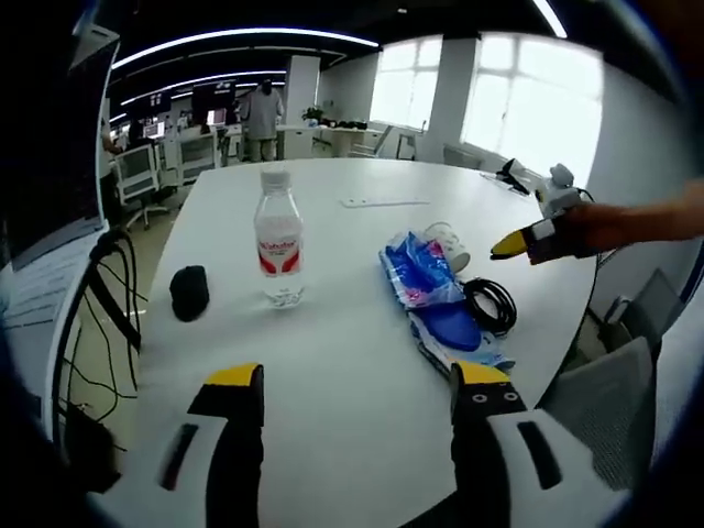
Q: For this image, determine the depth of the point at column 536, row 152. In inches, please. Format: JSON
A: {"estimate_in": 69}
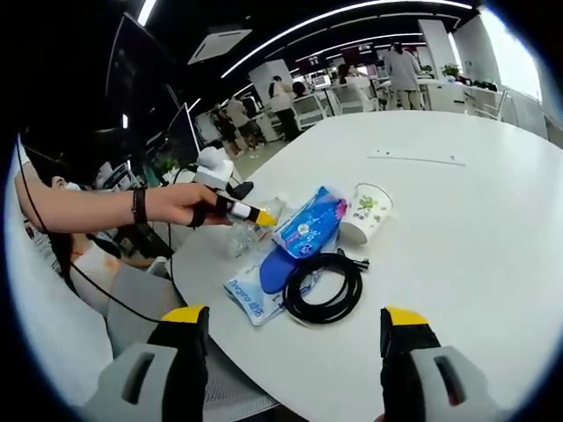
Q: For this image, determine the depth of the point at column 363, row 360. In inches, please. Format: JSON
A: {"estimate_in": 6}
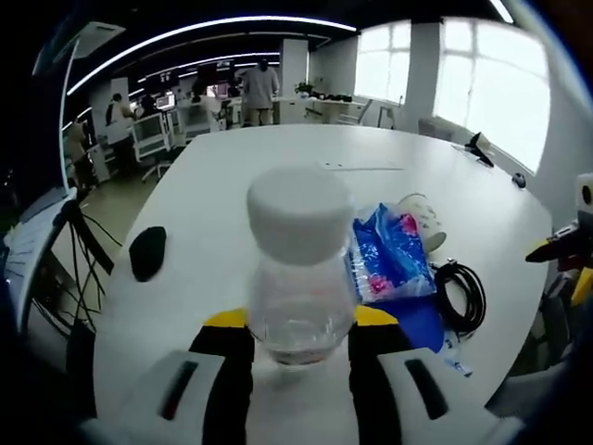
Q: For this image, determine the depth of the point at column 252, row 115. In inches, please. Format: JSON
A: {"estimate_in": 96}
